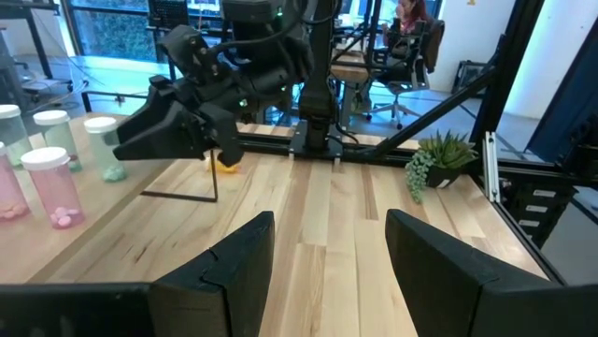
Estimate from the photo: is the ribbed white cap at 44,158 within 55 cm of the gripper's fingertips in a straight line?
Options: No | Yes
Yes
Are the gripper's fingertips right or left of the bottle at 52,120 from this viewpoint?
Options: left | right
right
